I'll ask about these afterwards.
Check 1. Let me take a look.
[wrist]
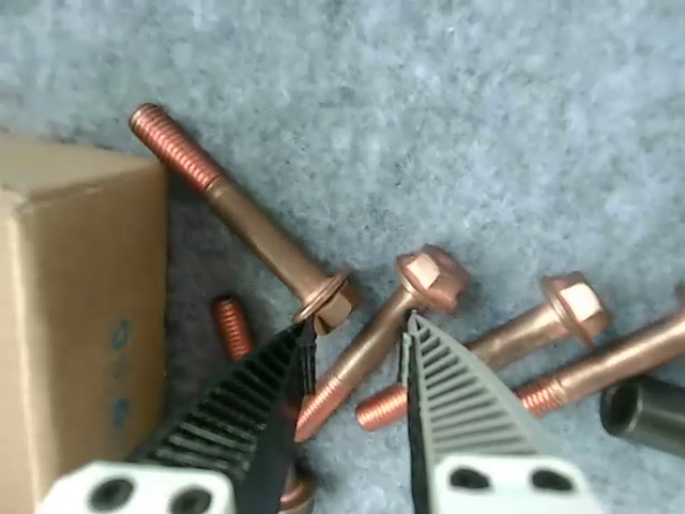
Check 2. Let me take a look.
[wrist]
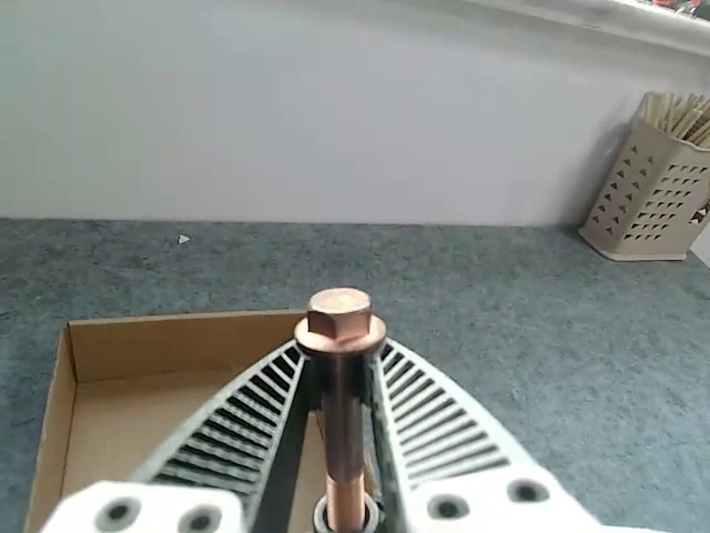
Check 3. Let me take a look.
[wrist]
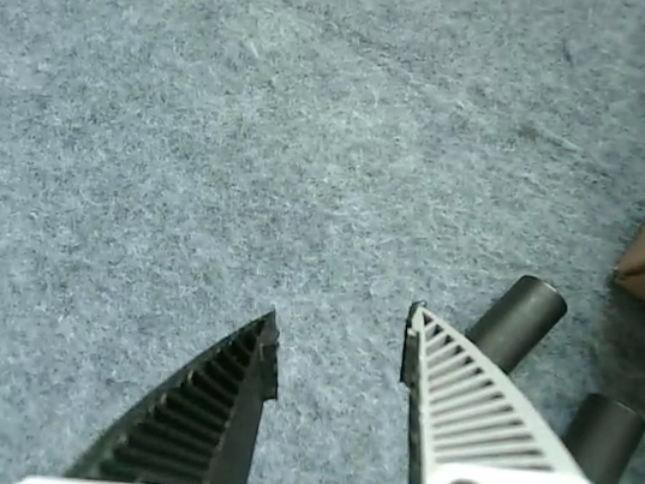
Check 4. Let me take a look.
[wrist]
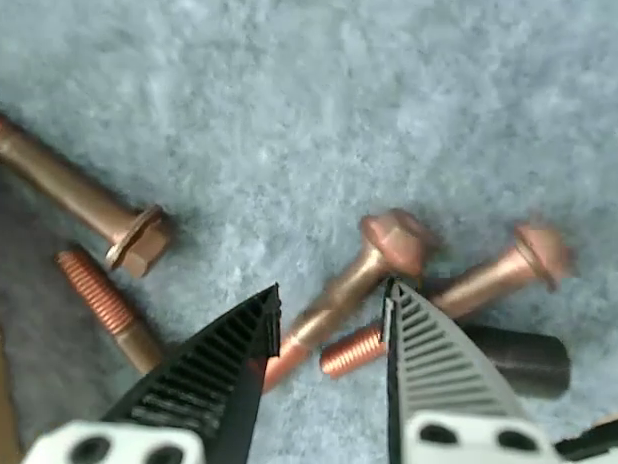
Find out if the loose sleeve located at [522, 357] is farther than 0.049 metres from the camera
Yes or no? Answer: Yes
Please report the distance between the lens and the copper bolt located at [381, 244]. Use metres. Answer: ~0.115 metres
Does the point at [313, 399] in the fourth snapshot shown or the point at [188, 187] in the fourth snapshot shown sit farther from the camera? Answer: The point at [313, 399] in the fourth snapshot shown
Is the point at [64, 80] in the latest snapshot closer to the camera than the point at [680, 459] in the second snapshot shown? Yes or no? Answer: Yes
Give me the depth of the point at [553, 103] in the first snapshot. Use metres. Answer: ~0.112 metres
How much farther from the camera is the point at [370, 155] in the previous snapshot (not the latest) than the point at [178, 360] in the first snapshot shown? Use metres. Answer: 0.049 metres
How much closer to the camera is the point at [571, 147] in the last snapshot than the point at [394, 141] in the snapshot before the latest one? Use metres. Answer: 0.092 metres
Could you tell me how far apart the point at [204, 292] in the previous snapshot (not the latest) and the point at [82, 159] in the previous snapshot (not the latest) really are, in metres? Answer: ~0.069 metres
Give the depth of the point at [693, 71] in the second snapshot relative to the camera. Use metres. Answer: ~0.568 metres
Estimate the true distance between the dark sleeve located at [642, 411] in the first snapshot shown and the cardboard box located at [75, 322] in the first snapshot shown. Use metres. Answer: ~0.134 metres
